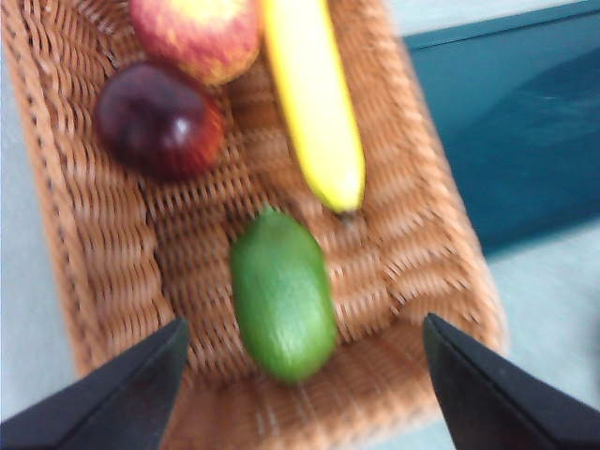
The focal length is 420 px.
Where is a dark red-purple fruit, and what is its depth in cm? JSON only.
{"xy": [162, 118], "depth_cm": 20.5}
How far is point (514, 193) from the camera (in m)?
0.295
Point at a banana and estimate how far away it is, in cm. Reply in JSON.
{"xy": [311, 98], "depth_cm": 23.7}
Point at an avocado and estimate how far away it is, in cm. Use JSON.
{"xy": [282, 297], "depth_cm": 20.1}
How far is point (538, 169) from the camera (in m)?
0.300
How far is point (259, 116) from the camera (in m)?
0.274
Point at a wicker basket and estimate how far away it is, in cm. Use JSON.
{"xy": [404, 234], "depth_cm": 24.5}
